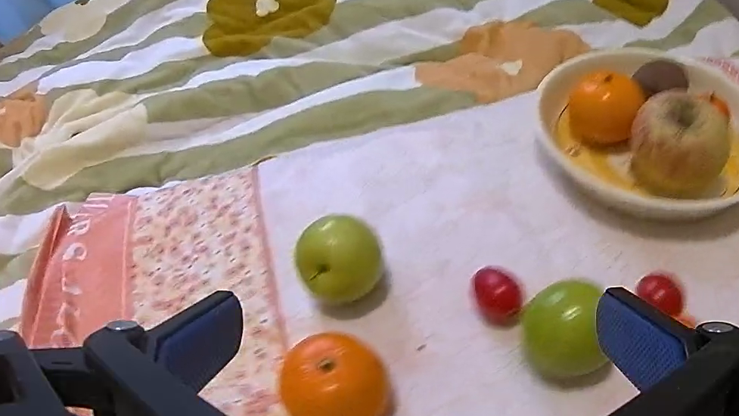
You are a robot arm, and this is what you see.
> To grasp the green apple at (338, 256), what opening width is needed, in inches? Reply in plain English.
A gripper closing on the green apple at (338, 256) needs an opening of about 2.0 in.
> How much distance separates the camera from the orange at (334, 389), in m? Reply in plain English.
The orange at (334, 389) lies at roughly 0.262 m from the camera.
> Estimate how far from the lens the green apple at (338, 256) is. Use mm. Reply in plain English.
Seen from the camera, the green apple at (338, 256) lies at a depth of 321 mm.
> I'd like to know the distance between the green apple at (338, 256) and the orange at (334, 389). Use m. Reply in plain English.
The green apple at (338, 256) and the orange at (334, 389) are 0.083 m apart.
